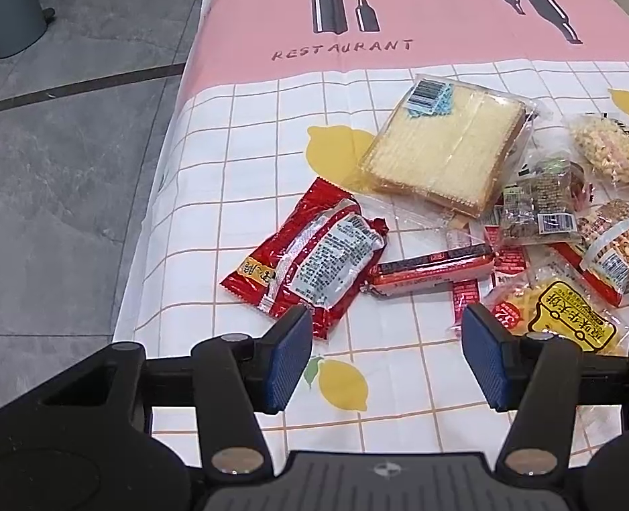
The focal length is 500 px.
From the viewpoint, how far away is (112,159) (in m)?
1.062

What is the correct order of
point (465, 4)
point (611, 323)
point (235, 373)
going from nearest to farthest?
point (235, 373) < point (611, 323) < point (465, 4)

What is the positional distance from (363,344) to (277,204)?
0.144 meters

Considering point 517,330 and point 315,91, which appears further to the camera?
point 315,91

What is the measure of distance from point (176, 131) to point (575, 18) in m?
0.532

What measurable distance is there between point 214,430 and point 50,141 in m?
1.288

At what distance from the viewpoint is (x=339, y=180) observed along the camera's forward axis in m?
0.420

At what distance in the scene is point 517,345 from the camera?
0.103 metres

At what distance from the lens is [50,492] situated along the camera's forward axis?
5.4 centimetres

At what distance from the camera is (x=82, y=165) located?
3.488 feet

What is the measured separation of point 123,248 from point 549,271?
0.786 metres

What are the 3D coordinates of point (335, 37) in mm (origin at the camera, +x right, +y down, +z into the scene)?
(20, -255, 548)

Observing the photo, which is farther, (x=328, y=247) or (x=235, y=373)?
(x=328, y=247)

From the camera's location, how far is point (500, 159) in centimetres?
36.2

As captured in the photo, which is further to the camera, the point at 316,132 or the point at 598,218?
the point at 316,132

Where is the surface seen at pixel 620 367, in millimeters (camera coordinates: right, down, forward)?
(62, 25, 88)

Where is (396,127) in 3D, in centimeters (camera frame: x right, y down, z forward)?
(6.8, -10.8, 40.5)

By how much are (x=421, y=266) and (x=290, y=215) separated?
107 millimetres

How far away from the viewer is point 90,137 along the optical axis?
1.122 m

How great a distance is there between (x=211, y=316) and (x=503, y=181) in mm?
246

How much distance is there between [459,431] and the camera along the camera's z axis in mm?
294

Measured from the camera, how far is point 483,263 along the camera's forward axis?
329mm

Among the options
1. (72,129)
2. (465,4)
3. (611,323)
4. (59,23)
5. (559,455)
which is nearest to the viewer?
(559,455)
